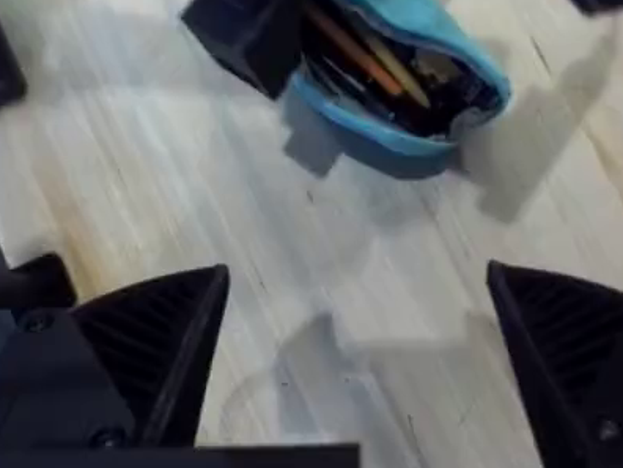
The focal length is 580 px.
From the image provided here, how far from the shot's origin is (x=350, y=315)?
0.437m

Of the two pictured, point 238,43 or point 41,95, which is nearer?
point 238,43

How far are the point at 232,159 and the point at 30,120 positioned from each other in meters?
0.169

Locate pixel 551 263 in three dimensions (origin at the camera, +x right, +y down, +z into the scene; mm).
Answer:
(181, 23, 423)

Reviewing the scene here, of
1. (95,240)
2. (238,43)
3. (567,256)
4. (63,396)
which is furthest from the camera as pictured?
(95,240)

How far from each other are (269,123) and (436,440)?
0.273 meters

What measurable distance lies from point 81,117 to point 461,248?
12.59 inches

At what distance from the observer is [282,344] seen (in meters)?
0.442

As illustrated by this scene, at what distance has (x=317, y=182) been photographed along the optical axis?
44.9cm

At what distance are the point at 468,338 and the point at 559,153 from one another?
0.157 meters

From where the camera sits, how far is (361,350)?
43.4 cm

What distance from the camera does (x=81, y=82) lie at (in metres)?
0.479

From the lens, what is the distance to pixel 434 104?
406 millimetres

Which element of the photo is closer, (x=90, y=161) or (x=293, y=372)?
(x=293, y=372)

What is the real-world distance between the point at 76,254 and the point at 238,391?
167mm

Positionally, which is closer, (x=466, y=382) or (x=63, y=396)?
(x=63, y=396)

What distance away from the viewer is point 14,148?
1.577ft

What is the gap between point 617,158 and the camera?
42.4 cm

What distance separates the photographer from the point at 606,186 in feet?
1.387

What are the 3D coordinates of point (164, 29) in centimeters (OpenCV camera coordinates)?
(-11.9, -16.6, 47.5)

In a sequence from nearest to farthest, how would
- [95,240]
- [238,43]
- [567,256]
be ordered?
1. [238,43]
2. [567,256]
3. [95,240]

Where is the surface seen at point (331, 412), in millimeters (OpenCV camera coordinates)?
(15, 134, 433)
